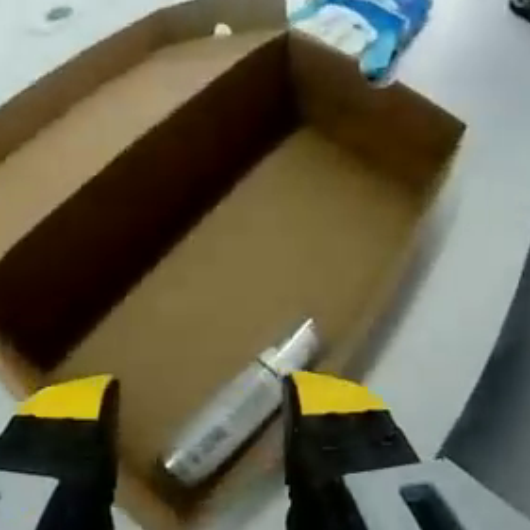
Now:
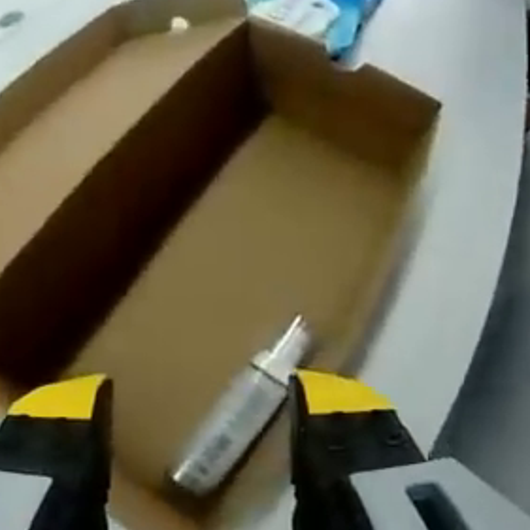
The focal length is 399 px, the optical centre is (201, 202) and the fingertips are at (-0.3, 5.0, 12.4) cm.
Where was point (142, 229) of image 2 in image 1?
[164, 221]
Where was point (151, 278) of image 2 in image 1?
[168, 269]
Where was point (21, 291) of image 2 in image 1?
[40, 259]
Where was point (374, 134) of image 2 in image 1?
[399, 150]
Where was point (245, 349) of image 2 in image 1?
[254, 345]
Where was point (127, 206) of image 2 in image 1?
[152, 195]
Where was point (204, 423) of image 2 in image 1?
[202, 415]
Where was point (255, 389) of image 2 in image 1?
[259, 385]
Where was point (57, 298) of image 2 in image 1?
[74, 275]
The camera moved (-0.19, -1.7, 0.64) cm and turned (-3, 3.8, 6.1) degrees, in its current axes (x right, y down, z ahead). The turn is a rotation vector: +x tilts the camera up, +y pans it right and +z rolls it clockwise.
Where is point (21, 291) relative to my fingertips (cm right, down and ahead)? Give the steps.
Same point in image 1: (40, 259)
Lens distortion: too large to triangulate
Estimated depth ≈ 18.9 cm
Right of the camera ≈ -9.3 cm
Down from the camera ≈ 4.6 cm
Offset = (right, down, depth) − fingertips = (-9.3, 4.6, 18.9) − (-0.3, 5.0, 12.4) = (-9.0, -0.4, 6.5) cm
Between the fingers? no
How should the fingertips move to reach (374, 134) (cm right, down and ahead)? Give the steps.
Same point in image 1: (399, 150)
Lens distortion: significant, but it mostly cancels in the depth
Corrected for the turn = (399, 150) rotated by (3, -3.8, -6.1) degrees = (361, 111)
Parallax in y = 111 − 134 = -23 px
Pixels from centre = 111 − 202 = -91 px
Depth = (focal length × move down − pixels from centre × move ahead) ÷ parallax = (399 × (-1.7) − (-91) × 0.64) ÷ (-23) = (-678.3 − (-58.24)) ÷ (-23) = -620.06 ÷ (-23) = 27.0 cm
Right of the camera ≈ 12.7 cm
Down from the camera ≈ -4.9 cm
Offset = (right, down, depth) − fingertips = (12.7, -4.9, 27.0) − (-0.3, 5.0, 12.4) = (13.0, -9.9, 14.6) cm
Between the fingers? no
